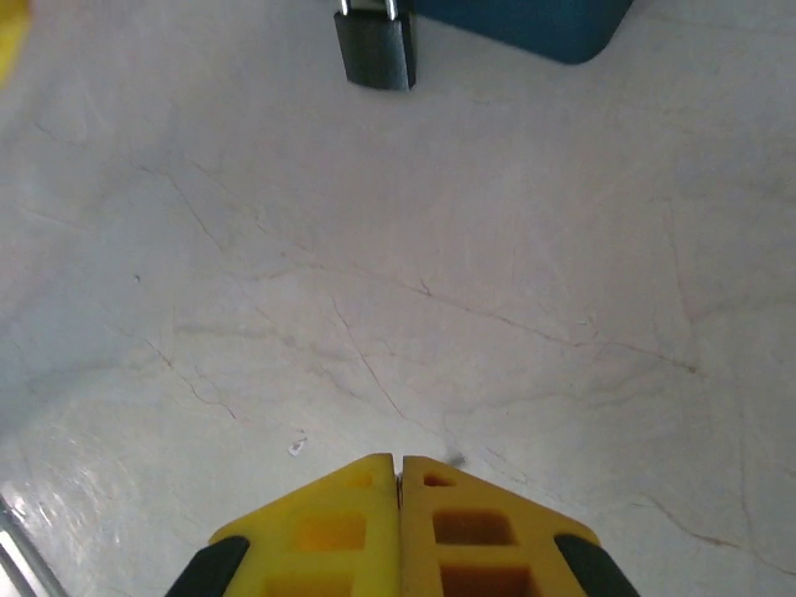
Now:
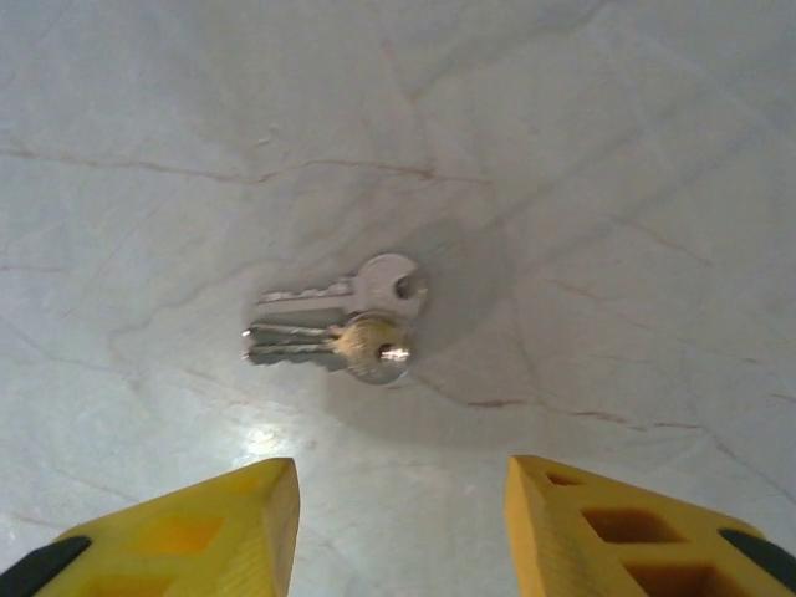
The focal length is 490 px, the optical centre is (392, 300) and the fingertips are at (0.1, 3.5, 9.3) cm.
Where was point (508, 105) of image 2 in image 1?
[762, 341]
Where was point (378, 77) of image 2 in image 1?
[670, 303]
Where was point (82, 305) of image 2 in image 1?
[432, 389]
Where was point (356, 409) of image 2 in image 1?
[603, 511]
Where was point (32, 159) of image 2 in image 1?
[432, 299]
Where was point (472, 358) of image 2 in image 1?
[701, 501]
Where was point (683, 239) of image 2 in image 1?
out of view
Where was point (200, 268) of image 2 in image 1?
[518, 387]
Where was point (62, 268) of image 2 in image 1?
[428, 363]
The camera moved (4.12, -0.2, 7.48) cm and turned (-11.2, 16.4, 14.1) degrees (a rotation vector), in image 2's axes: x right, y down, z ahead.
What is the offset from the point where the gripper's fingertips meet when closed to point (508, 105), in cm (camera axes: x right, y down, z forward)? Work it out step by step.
Match in image 1: (762, 341)
Lens distortion: small
Corrected for the turn = (762, 341) rotated by (11.2, -16.4, -14.1) degrees = (570, 182)
Shift in y = 182 - 105 = 77 px
Pixels from centre = 182 - 300 = -118 px
Depth = (focal length · move down - pixels from centre · move ahead) / shift = (490 · (-0.2) - (-118) · 7.48) / 77 = (-98 - (-882.64)) / 77 = 784.64 / 77 = 10.2 cm
Right of the camera = (x - centre x) · depth / focal length = (508 - 392) · 10.2 / 490 = 2.4 cm
Down from the camera = (y - centre y) · depth / focal length = (105 - 300) · 10.2 / 490 = -4.1 cm
From the fingertips = (right, down, depth) - fingertips = (2.4, -4.1, 10.2) - (0.1, 3.5, 9.3) = (2.3, -7.6, 0.9) cm
Between the fingers? no
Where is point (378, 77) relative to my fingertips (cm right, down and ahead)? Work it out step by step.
Match in image 1: (670, 303)
Lens distortion: small
Corrected for the turn = (670, 303) rotated by (11.2, -16.4, -14.1) degrees = (495, 165)
Shift in x = 495 - 378 = 117 px
Pixels from centre = 495 - 392 = 103 px
Depth = (focal length · move right - pixels from centre · move ahead) / shift = (490 · 4.12 - 103 · 7.48) / 117 = (2018.8 - 770.44) / 117 = 1248.36 / 117 = 10.7 cm
Right of the camera = (x - centre x) · depth / focal length = (378 - 392) · 10.7 / 490 = -0.3 cm
Down from the camera = (y - centre y) · depth / focal length = (77 - 300) · 10.7 / 490 = -4.9 cm
From the fingertips = (right, down, depth) - fingertips = (-0.3, -4.9, 10.7) - (0.1, 3.5, 9.3) = (-0.4, -8.4, 1.4) cm
Between the fingers? no
